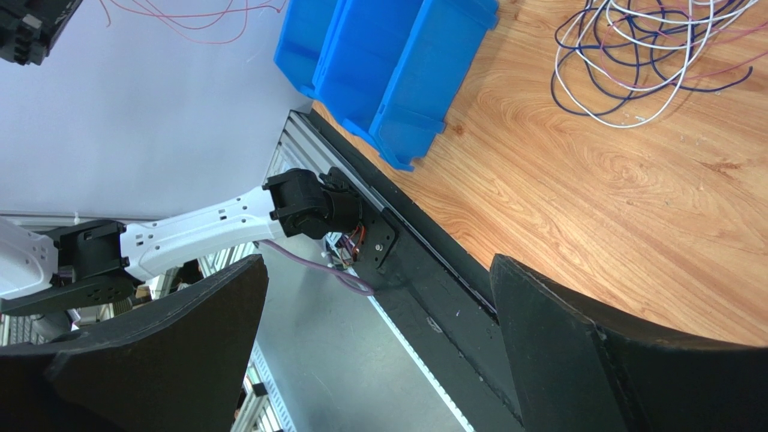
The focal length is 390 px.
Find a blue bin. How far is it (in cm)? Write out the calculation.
Position in the image: (396, 35)
Opposite edges: (329, 27), (457, 90)
Size in the image = √((457 - 329)² + (90 - 27)²) = 143 px
Physical size ≈ 18.8 cm
Distance from the camera = focal length × physical size / size in the image = 390 × 18.8 / 143 = 51.3 cm
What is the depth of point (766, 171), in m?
0.284
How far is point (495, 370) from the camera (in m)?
0.433
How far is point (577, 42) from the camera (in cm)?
38.0
